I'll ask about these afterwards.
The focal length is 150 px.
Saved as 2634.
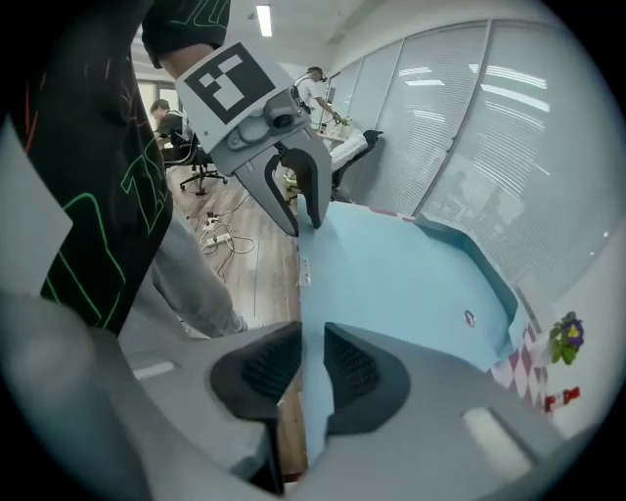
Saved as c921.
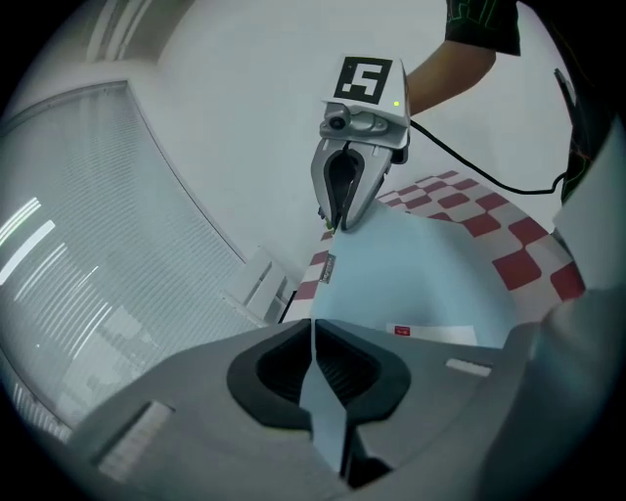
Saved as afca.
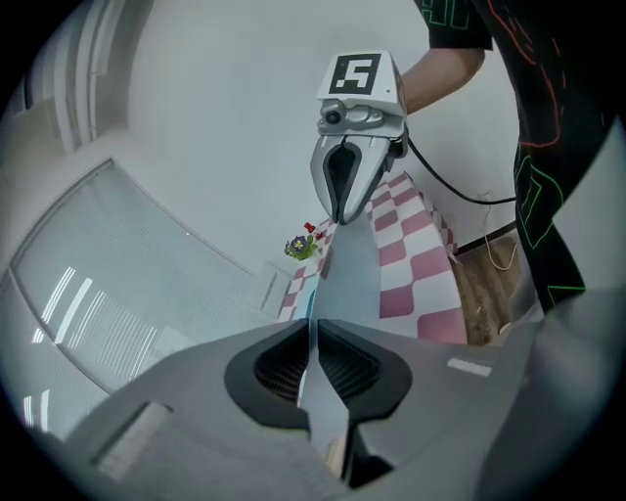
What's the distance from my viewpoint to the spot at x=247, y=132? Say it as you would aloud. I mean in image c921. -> Five hundred fifty millimetres.
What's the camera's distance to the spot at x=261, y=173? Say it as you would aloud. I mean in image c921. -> Six hundred sixty millimetres.
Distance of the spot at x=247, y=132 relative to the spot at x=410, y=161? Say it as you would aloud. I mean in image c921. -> Seven hundred thirty-six millimetres.
